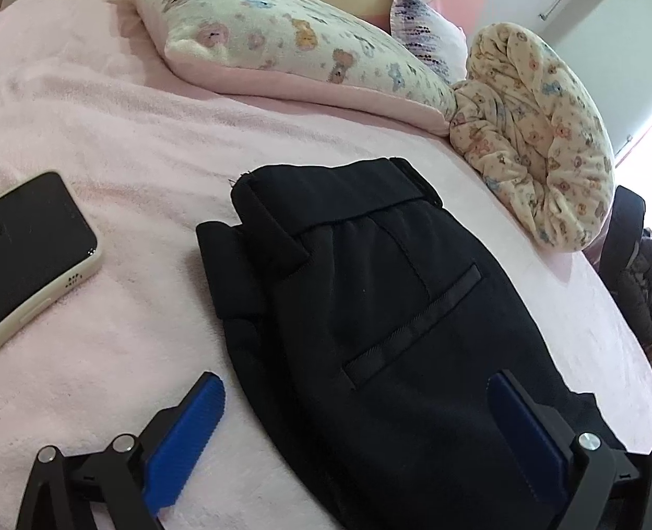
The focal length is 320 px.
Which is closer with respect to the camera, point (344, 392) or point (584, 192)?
point (344, 392)

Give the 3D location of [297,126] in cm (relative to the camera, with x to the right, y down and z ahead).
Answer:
(-2.9, -13.0, 28.2)

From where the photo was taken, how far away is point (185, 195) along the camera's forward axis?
0.163 m

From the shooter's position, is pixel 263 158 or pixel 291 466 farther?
pixel 263 158

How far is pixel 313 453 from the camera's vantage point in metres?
0.106

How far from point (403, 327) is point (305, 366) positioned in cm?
5.3

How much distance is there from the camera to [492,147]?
556 mm

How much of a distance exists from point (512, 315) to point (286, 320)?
16.1 cm

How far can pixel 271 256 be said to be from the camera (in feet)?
0.435

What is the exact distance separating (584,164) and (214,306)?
2.147 ft

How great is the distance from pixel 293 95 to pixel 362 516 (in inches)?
13.68

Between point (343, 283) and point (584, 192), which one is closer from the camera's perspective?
point (343, 283)

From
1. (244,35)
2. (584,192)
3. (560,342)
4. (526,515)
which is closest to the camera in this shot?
(526,515)

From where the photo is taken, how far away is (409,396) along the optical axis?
0.412ft

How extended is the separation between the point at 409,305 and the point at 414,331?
0.045 ft

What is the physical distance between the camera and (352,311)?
5.29 inches

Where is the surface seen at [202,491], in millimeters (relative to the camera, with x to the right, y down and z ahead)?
(-43, 73, 81)

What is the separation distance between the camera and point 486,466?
11.0 cm

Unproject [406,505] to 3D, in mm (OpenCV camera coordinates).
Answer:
(28, 91, 94)

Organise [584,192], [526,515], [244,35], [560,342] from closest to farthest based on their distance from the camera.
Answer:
1. [526,515]
2. [244,35]
3. [560,342]
4. [584,192]

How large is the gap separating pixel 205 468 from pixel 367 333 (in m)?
0.085

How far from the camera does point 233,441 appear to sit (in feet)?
0.326

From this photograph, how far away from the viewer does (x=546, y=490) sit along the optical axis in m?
0.055
